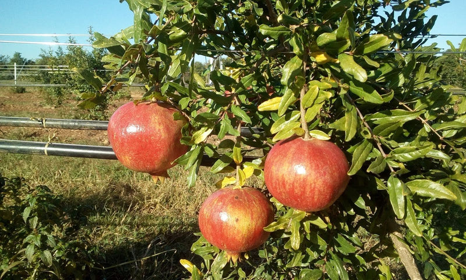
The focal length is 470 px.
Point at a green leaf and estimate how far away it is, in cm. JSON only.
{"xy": [393, 116], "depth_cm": 53.0}
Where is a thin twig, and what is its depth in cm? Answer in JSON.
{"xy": [300, 100], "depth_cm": 51.0}
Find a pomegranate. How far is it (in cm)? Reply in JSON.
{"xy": [306, 173], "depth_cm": 47.5}
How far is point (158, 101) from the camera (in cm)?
58.7
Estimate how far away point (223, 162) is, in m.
0.60
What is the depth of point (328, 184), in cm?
47.7
